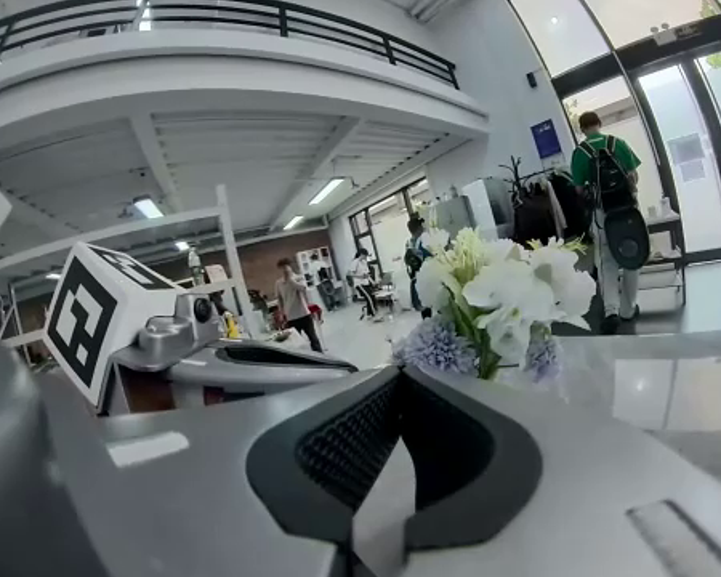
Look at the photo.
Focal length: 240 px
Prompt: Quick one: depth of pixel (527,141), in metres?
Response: roughly 2.25 metres

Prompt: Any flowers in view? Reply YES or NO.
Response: YES

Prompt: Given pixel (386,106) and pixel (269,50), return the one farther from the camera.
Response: pixel (386,106)

